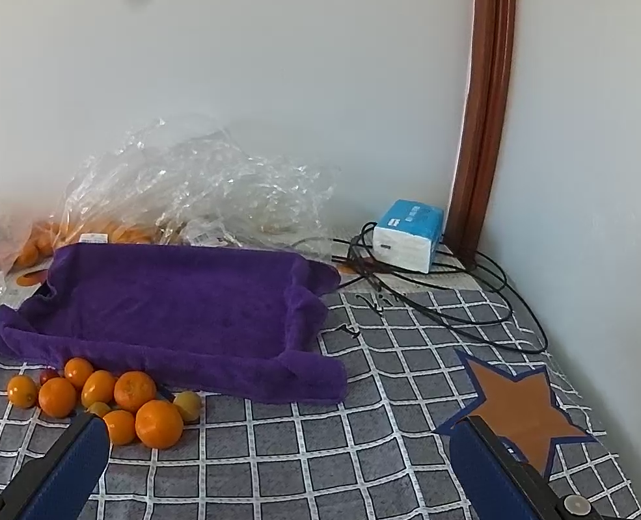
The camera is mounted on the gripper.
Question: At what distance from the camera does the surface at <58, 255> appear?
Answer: ~47.9 centimetres.

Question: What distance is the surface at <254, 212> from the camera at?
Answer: ~60.3 centimetres.

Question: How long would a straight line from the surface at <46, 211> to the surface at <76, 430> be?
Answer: ~66.9 centimetres.

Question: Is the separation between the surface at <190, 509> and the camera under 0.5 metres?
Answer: Yep.

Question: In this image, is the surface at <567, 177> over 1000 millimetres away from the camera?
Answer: Nope.

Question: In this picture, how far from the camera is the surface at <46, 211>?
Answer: ~58.7 centimetres.

